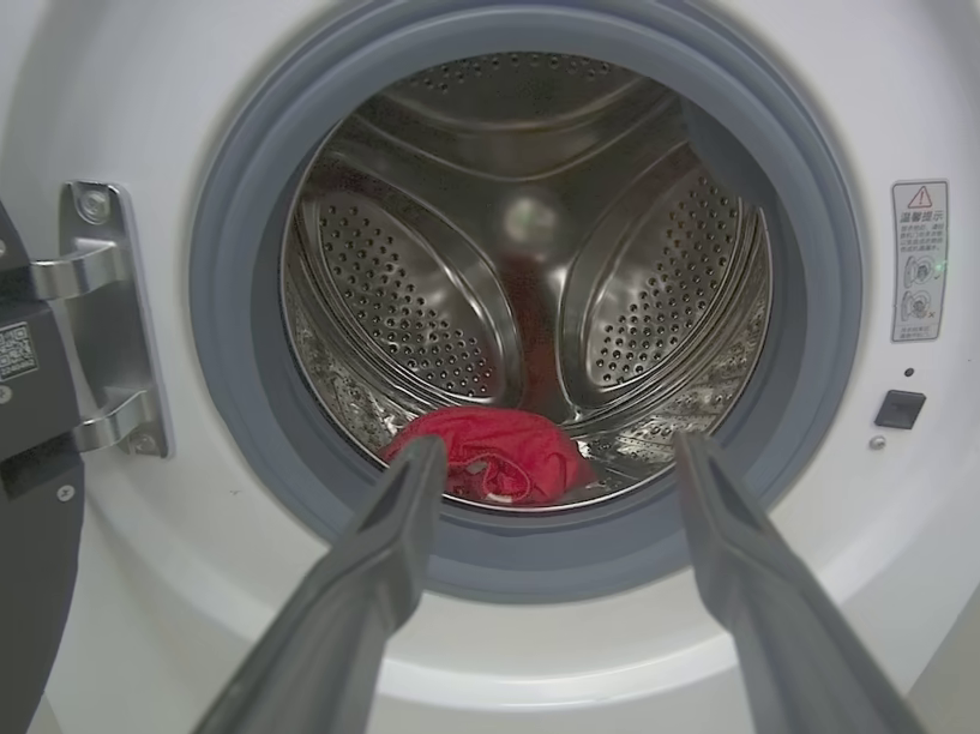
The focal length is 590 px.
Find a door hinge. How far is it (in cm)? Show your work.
Location: (85, 283)
Endpoints: (69, 182), (115, 445)
Size in pixels = sqrt((115 - 69)^2 + (445 - 182)^2) = 267 px
Physical size ≈ 12.3 cm
Distance = focal length * physical size / size in pixels = 590 * 12.3 / 267 = 27.2 cm
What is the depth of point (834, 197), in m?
0.272
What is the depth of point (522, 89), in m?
0.576
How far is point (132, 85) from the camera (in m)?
0.240
